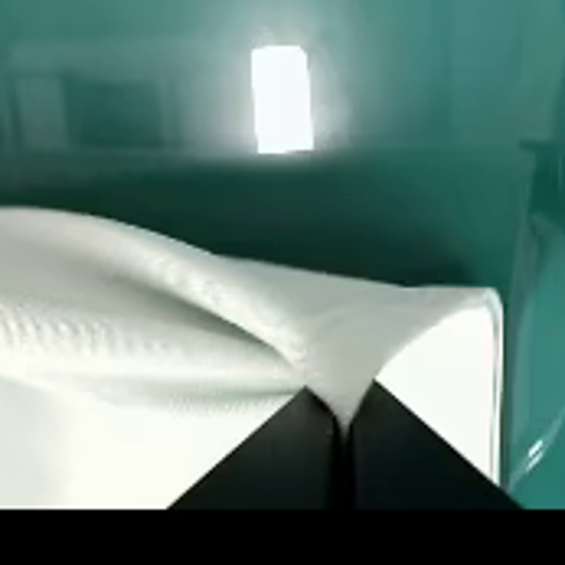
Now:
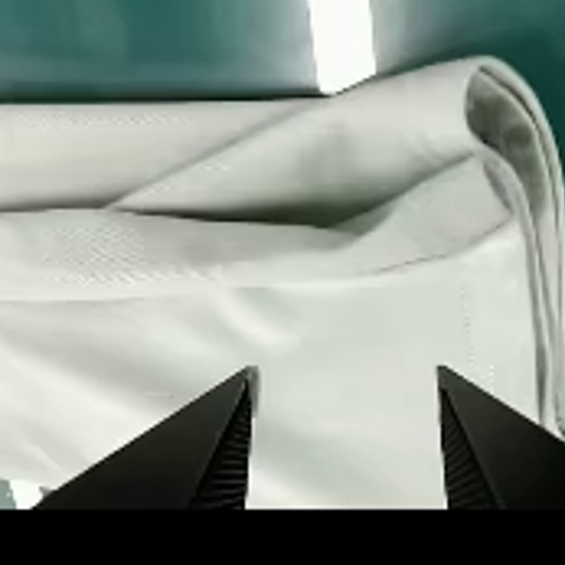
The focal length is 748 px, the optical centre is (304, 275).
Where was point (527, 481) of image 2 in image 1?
on the gripper
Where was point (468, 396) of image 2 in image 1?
on the gripper
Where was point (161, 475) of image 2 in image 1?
on the gripper
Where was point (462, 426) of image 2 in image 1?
on the gripper
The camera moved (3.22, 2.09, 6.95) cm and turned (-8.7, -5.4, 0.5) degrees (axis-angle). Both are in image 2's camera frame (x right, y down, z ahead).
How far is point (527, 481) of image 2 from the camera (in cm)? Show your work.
Match in image 1: it moves with the camera, so can't triangulate
Depth ≈ 11.1 cm
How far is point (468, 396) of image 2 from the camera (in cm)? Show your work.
Match in image 1: it moves with the camera, so can't triangulate
Depth ≈ 14.6 cm
